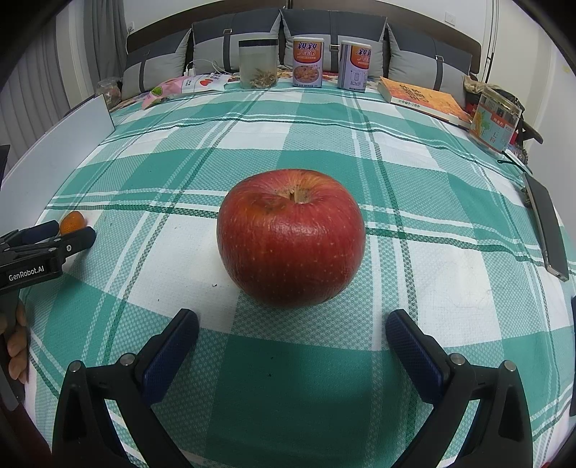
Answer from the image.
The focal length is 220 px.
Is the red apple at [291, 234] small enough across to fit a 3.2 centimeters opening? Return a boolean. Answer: false
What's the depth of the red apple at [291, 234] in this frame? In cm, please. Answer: About 7.5 centimeters.
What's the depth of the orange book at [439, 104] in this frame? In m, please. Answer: It's about 0.332 meters away.
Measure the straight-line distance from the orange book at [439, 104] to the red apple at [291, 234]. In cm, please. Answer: Just about 51.8 centimeters.
